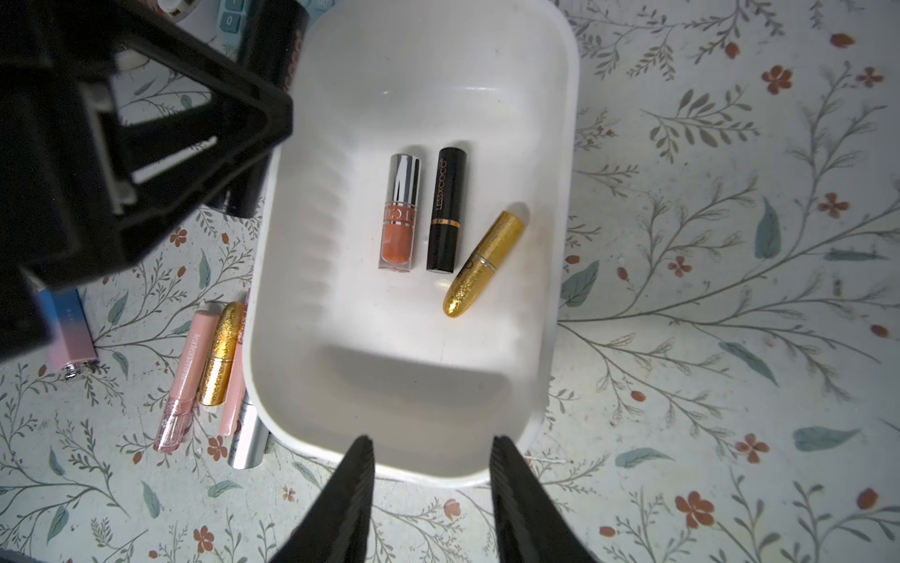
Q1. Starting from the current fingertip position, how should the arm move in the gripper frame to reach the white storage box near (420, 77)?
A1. left by 14 millimeters, up by 105 millimeters, forward by 194 millimeters

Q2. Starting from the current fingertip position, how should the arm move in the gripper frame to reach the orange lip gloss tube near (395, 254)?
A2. left by 30 millimeters, up by 2 millimeters, forward by 139 millimeters

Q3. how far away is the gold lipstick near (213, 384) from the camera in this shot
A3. 241 millimeters

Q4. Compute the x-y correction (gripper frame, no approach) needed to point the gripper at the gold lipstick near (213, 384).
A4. left by 171 millimeters, down by 89 millimeters

